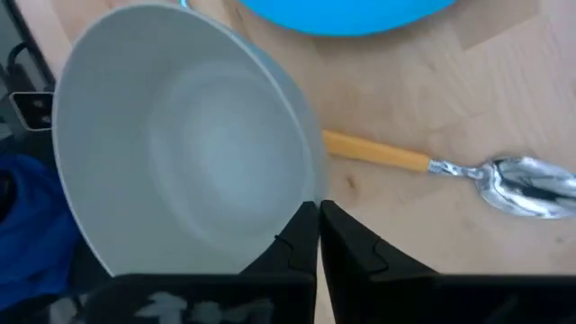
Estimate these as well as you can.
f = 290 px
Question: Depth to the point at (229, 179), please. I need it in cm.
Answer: 18.2 cm

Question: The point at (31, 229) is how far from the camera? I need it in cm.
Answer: 61.6 cm

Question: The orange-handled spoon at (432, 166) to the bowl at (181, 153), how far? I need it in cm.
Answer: 18.2 cm

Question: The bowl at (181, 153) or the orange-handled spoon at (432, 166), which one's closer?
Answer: the bowl

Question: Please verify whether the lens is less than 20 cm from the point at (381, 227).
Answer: no

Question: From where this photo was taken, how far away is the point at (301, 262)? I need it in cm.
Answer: 6.2 cm

